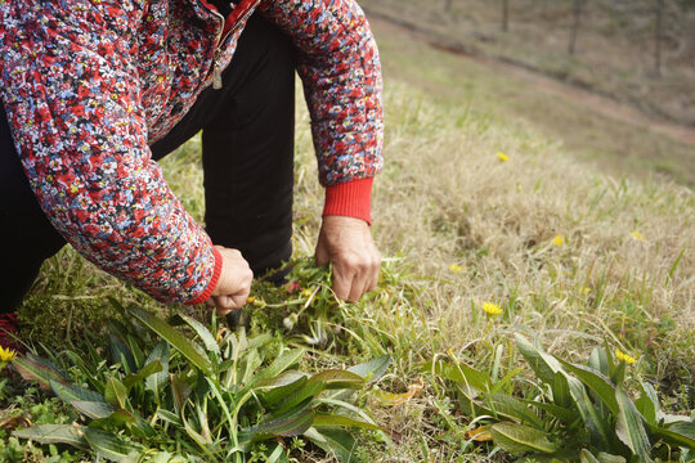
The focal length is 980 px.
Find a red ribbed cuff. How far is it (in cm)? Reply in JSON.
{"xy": [211, 281], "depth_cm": 135.7}
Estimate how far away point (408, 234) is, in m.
1.988
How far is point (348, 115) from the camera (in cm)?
153.5
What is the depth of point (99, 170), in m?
1.210
